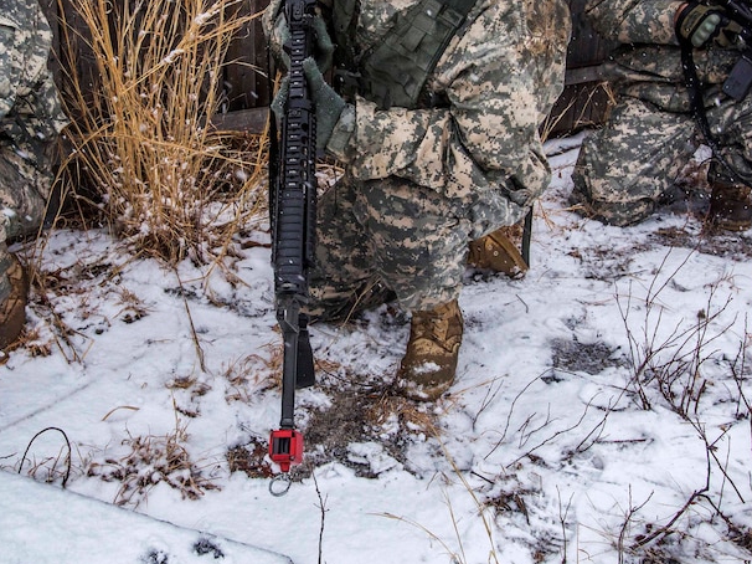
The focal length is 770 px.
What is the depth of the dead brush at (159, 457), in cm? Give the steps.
Edges: (85, 473), (181, 421)
Real size across the view: about 29.2 cm
Size in the image = sqrt((181 - 85)^2 + (473 - 421)^2) = 109 px
Depth = focal length * real size / size in the image = 770 * 29.2 / 109 = 206.3 cm
